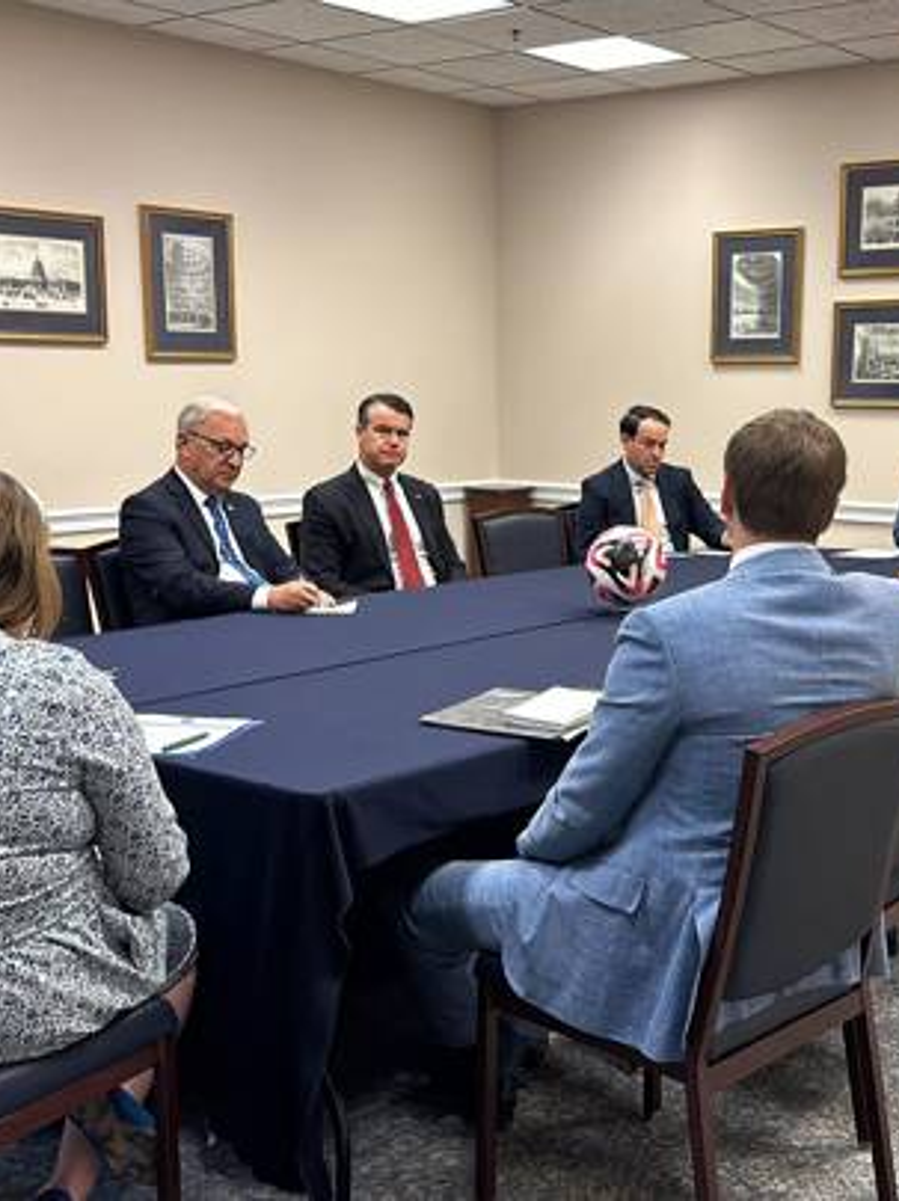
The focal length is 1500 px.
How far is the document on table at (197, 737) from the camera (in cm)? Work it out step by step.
Opposite edges: (137, 718), (258, 724)
Physical size ~ 19.9 cm
Size in the image = sqrt((258 - 137)**2 + (724 - 718)**2) = 121 px
Distance = focal length * physical size / size in the image = 1500 * 19.9 / 121 = 246.7 cm
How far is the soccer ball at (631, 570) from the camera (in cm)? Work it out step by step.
Opposite edges: (584, 566), (668, 566)
Physical size ~ 21.6 cm
Size in the image = 668 - 584 = 84 px
Distance = focal length * physical size / size in the image = 1500 * 21.6 / 84 = 385.7 cm
